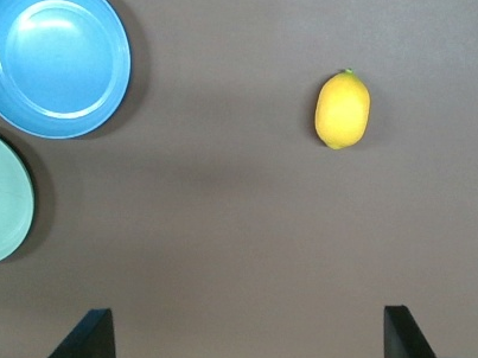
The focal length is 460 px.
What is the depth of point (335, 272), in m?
0.612
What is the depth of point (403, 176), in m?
0.580
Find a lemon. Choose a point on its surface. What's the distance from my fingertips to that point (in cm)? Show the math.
Where the fingertips would meet: at (250, 313), depth ≈ 16.4 cm
Lemon: at (342, 112), depth ≈ 50.7 cm
Forward = object depth - fingertip depth = 50.7 - 16.4 = 34.3 cm
Right of the fingertips ≈ 7.9 cm
Down from the fingertips ≈ -9.8 cm
Straight-line distance = √(forward² + right² + down²) = √(34.3² + 7.9² + (-9.8)²) = 36.5 cm
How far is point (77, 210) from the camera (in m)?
0.616
